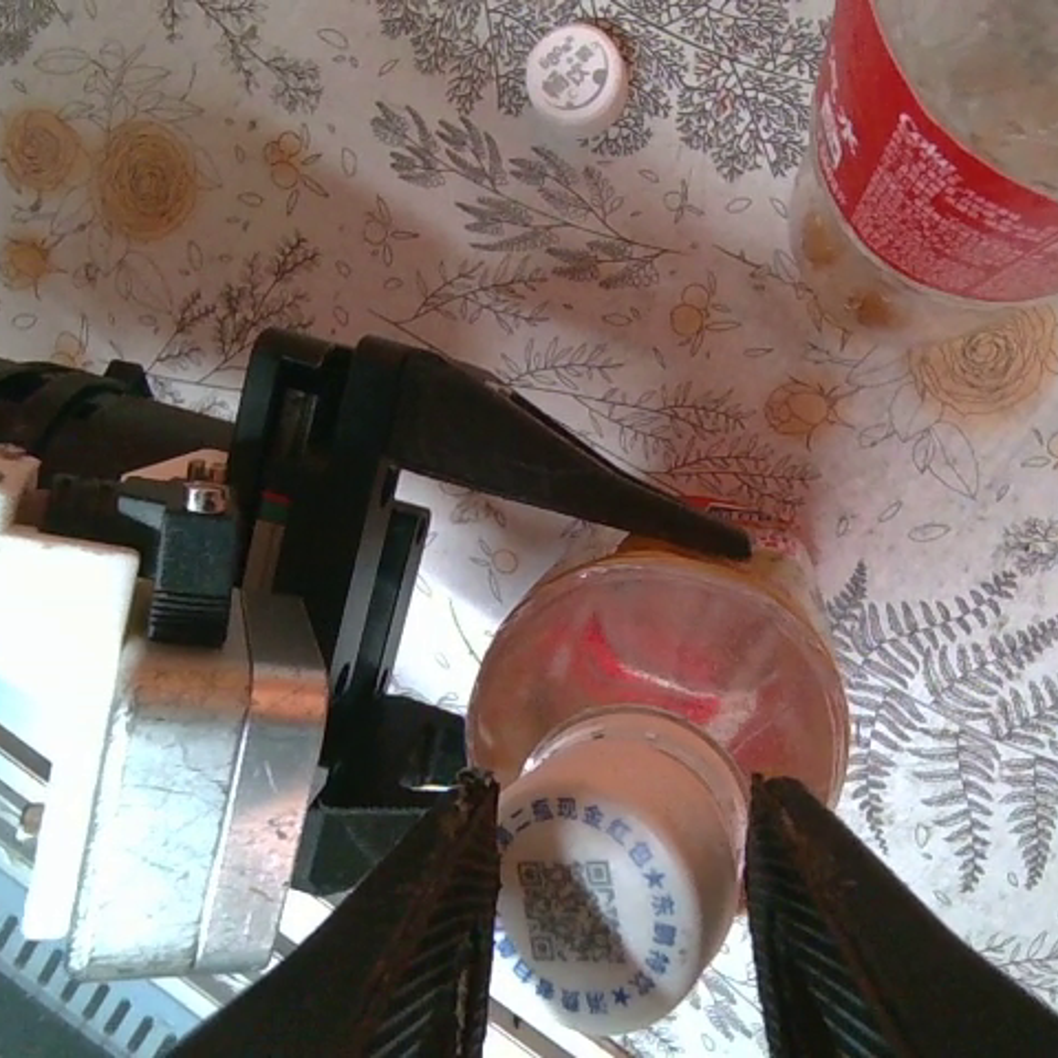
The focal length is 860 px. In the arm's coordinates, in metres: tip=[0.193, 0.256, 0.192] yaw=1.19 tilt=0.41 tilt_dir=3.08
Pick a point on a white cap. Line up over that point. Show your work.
White cap: pixel (602, 898)
Where the gripper would land: (627, 824)
Offset right in the image ≈ -0.002 m
Offset up in the image ≈ -0.007 m
Image right, in the arm's axes = (cos(yaw), sin(yaw)) = (cos(1.19), sin(1.19)) = (0.372, 0.928)
Image up, in the arm's axes = (-sin(yaw), cos(yaw)) = (-0.928, 0.372)
Move = offset right × image right + offset up × image up = -0.002 × (0.372, 0.928) + (-0.007) × (-0.928, 0.372) = (0.006, -0.004) m
New position = tip + move = (0.193, 0.256) + (0.006, -0.004) = (0.199, 0.252) m
Distance to move = √(0.006² + (-0.004)²) = 0.007 m
Lined up before moving (within 0.02 m)? 0.007 < 0.02, so yes
